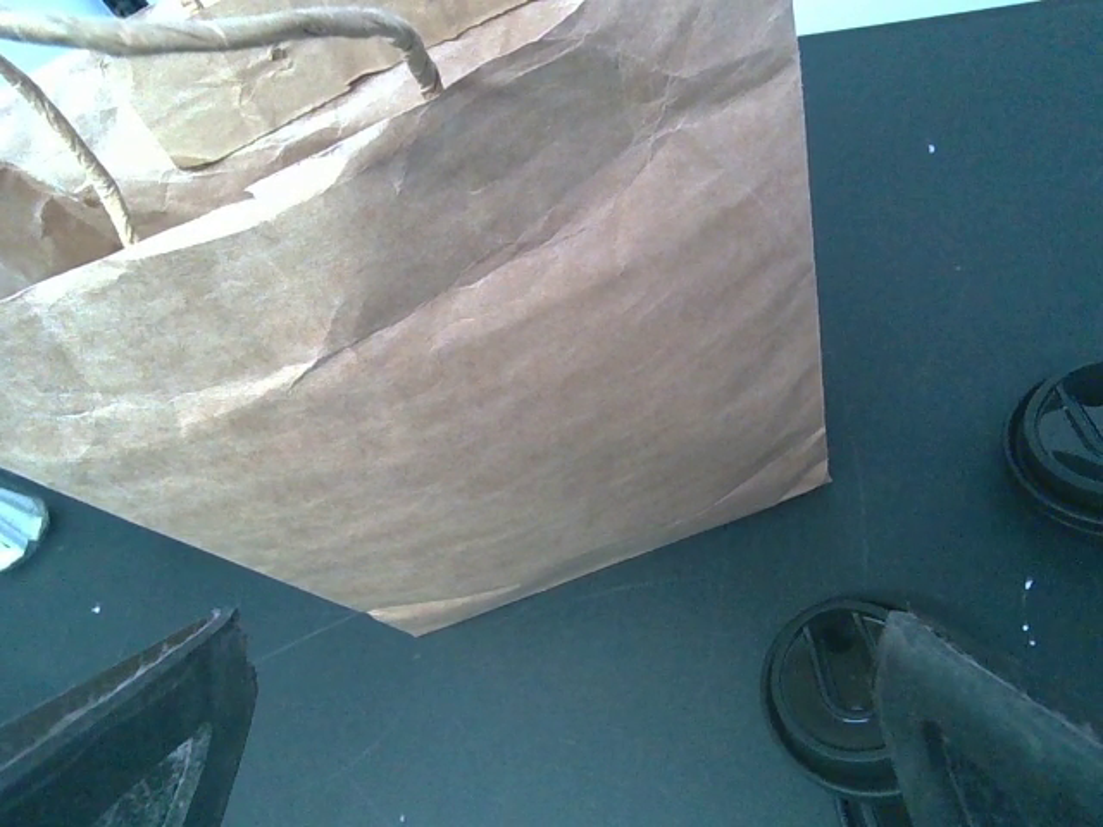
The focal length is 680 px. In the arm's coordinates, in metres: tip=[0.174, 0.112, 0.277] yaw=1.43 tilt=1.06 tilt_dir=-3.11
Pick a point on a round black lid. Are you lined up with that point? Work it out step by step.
Round black lid: at (1055, 429)
Going straight down, the gripper lands at: (742, 790)
Gap right in the image ≈ 0.168 m
Gap up in the image ≈ 0.140 m
Image right, in the arm's axes = (cos(yaw), sin(yaw)) = (cos(1.43), sin(1.43)) = (0.140, 0.990)
Image up, in the arm's axes = (-sin(yaw), cos(yaw)) = (-0.990, 0.140)
Move = gap right · image right + gap up · image up = 0.168 · (0.140, 0.990) + 0.140 · (-0.990, 0.140) = (-0.115, 0.186) m
Target = tip + move = (0.174, 0.112) + (-0.115, 0.186) = (0.059, 0.298) m
Distance to move = √((-0.115)² + 0.186²) = 0.219 m
Lined up (within 0.02 m)? 0.219 ≥ 0.02, so no
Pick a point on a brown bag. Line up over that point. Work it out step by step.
Brown bag: at (488, 352)
Going straight down, the gripper lands at: (742, 790)
Gap right in the image ≈ -0.035 m
Gap up in the image ≈ 0.096 m
Image right, in the arm's axes = (cos(yaw), sin(yaw)) = (cos(1.43), sin(1.43)) = (0.140, 0.990)
Image up, in the arm's axes = (-sin(yaw), cos(yaw)) = (-0.990, 0.140)
Move = gap right · image right + gap up · image up = -0.035 · (0.140, 0.990) + 0.096 · (-0.990, 0.140) = (-0.100, -0.021) m
Target = tip + move = (0.174, 0.112) + (-0.100, -0.021) = (0.074, 0.091) m
Distance to move = √((-0.100)² + (-0.021)²) = 0.102 m
Already lined up (within 0.02 m)? 0.102 ≥ 0.02, so no
